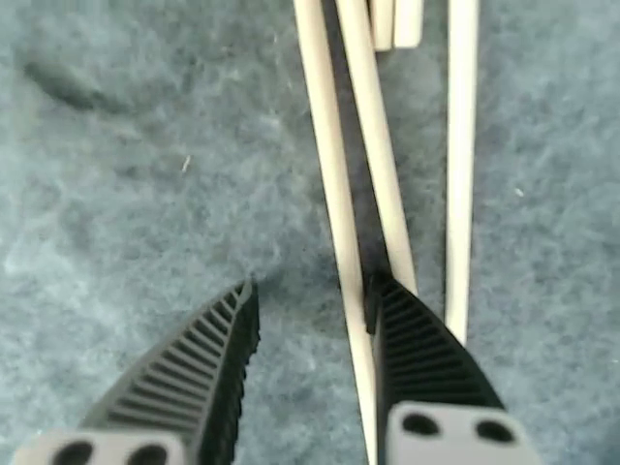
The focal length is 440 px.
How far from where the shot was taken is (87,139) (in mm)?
105

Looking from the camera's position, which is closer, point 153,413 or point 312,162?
point 153,413

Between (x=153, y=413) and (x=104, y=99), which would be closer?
(x=153, y=413)

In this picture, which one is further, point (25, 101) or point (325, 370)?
point (325, 370)

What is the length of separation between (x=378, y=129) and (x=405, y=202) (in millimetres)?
21

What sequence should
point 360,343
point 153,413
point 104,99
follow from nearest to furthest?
point 153,413 < point 104,99 < point 360,343

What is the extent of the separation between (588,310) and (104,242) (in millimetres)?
132

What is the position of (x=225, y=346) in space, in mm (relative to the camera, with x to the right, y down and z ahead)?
(-19, 25, 97)

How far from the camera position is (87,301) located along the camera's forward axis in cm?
12.1

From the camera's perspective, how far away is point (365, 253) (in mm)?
115

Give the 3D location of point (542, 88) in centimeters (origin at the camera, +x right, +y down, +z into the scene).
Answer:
(5.3, -3.3, 10.0)

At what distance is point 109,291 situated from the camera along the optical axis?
120 mm

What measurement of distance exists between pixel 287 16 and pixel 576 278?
9.9 centimetres

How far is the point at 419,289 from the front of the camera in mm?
120

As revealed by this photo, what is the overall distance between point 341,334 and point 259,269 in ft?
0.100

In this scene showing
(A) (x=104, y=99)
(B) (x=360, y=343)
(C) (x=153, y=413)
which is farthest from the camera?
(B) (x=360, y=343)

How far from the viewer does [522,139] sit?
104mm

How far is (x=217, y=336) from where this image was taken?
0.325 feet

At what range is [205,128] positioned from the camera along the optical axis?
104 mm

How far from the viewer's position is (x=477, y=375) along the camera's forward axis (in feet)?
0.286

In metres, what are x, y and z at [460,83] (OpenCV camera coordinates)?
(0.034, -0.034, 0.098)

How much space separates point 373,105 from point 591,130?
0.052 metres

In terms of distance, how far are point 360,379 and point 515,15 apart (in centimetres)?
10.0
